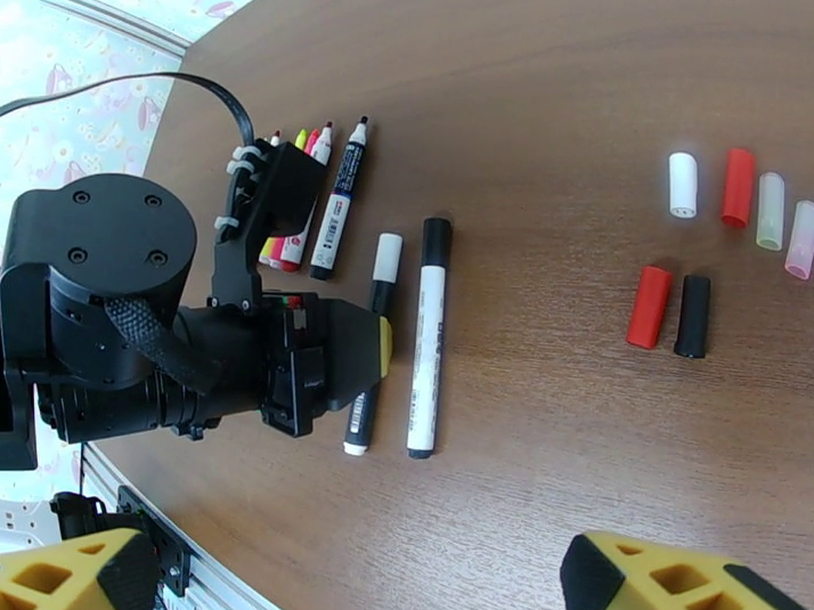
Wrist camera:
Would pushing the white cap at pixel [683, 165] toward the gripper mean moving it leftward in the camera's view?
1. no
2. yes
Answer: 2
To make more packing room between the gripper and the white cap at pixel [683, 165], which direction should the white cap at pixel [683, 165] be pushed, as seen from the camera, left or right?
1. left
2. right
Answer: 2
